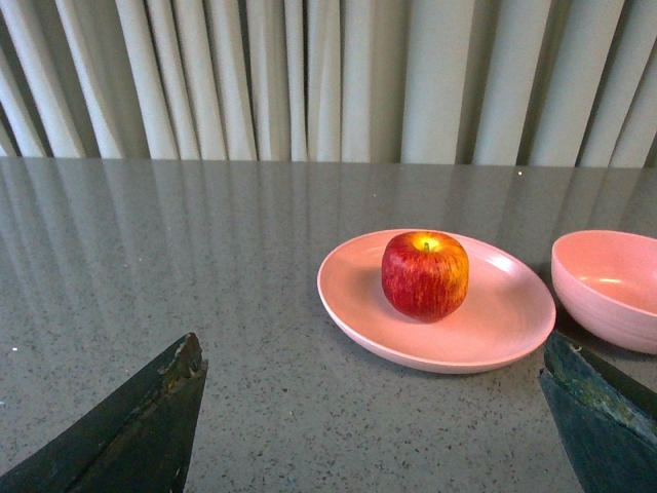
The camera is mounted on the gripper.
**Question:** From the camera's view, to which side is the apple displaced from the gripper, right or left?
**Answer:** right

**Question:** If a grasp were aimed at the exact centre of this view, on which side of the gripper would the plate at (503, 320) be, right or left?
**Answer:** right

